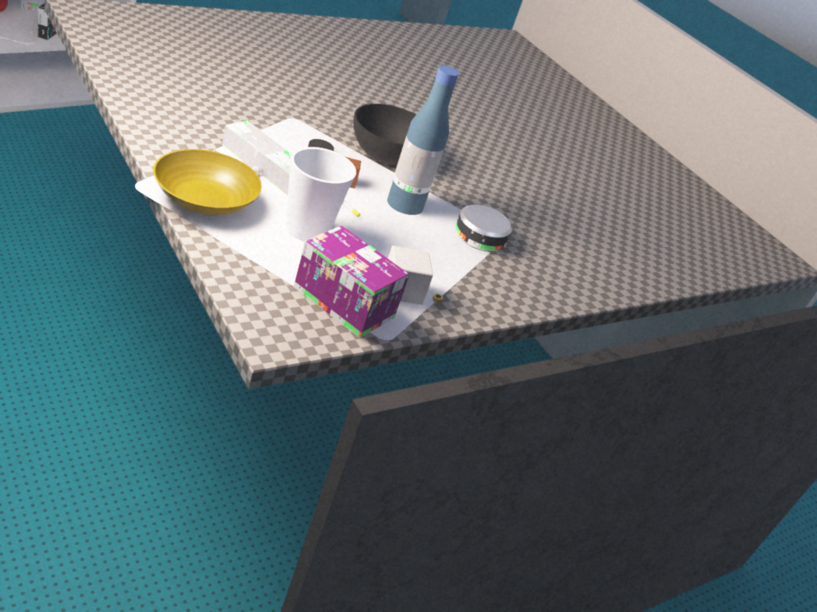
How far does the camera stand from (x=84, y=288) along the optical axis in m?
1.96

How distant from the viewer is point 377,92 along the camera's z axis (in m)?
1.69

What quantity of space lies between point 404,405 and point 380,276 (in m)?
0.31

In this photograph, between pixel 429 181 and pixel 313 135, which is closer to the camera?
pixel 429 181

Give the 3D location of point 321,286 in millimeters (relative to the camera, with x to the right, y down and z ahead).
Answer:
(-111, -25, 1105)

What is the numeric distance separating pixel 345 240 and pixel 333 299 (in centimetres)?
8.0

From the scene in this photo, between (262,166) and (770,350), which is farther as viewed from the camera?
(262,166)

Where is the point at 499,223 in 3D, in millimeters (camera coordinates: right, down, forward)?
(140, -128, 1349)

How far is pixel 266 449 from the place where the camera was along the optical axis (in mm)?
1747

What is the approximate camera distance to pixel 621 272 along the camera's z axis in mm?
1409

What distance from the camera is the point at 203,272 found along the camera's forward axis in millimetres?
1110

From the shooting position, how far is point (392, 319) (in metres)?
1.14

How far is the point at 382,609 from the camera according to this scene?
1.07m

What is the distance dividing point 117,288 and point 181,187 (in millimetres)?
841

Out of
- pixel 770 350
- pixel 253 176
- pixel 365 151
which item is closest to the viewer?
pixel 770 350

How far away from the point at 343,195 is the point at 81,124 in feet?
5.24

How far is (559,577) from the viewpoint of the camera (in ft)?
4.33
